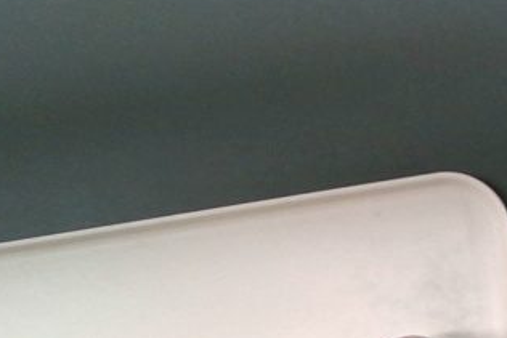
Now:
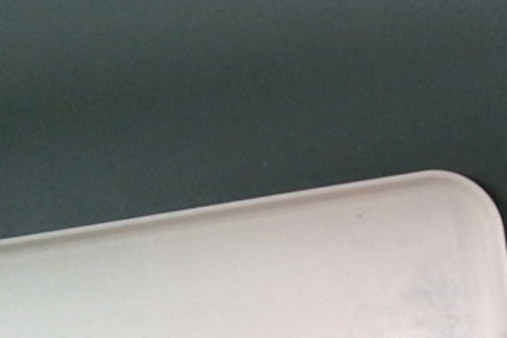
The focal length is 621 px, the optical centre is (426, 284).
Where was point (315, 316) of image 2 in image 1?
[333, 309]
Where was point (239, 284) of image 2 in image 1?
[262, 278]
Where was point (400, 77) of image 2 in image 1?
[414, 85]
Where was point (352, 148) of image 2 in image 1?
[369, 151]
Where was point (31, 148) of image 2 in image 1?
[68, 151]
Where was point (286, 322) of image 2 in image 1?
[306, 315]
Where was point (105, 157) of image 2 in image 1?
[137, 160]
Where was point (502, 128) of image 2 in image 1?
out of view
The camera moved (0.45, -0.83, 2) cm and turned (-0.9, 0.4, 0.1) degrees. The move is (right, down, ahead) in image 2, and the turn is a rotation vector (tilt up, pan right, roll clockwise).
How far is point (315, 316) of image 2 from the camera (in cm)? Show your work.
Match in image 1: (333, 309)
Lens distortion: small
Without the rotation = (333, 309) rotated by (0.9, -0.4, -0.1) degrees = (329, 299)
Shift in y = 299 - 316 = -17 px
Pixels from centre = 299 - 284 = 15 px
Depth = (focal length * move down - pixels from centre * move ahead) / shift = (621 * (-0.83) - 15 * 2) / (-17) = (-515.43 - 30) / (-17) = -545.43 / (-17) = 32.1 cm
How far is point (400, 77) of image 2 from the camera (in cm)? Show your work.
Match in image 1: (414, 85)
Lens distortion: small
Without the rotation = (414, 85) rotated by (0.9, -0.4, -0.1) degrees = (409, 74)
Shift in x = 409 - 400 = 9 px, too small to triangulate
Depth by eye: about 31.3 cm
